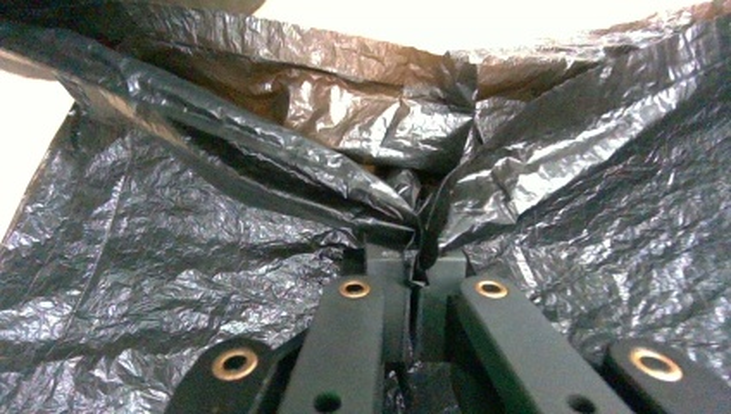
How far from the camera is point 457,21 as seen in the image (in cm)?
17.3

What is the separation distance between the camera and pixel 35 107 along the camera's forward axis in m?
0.15

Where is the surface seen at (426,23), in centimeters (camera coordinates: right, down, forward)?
(2.9, -8.4, 17.2)

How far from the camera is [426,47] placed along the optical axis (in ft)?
0.55

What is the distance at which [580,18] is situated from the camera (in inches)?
6.91

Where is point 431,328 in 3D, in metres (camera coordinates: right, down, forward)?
(0.014, 0.026, 0.081)

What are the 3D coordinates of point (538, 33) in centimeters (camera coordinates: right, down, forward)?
(8.1, -8.0, 17.2)

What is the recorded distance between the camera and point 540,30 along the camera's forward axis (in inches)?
6.81

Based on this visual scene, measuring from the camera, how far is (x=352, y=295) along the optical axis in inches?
2.79

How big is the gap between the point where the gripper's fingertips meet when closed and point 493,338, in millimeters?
56

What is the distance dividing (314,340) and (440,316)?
0.03m

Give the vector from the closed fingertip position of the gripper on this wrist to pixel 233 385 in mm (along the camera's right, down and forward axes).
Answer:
(-27, 18, -60)

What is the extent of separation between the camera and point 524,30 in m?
0.17

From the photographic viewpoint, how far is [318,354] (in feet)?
0.18

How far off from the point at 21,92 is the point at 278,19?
4.39 inches

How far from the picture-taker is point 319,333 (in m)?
0.06

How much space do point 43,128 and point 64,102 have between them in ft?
0.04

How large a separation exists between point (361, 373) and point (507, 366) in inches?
0.83

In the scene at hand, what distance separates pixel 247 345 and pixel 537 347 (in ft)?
0.15
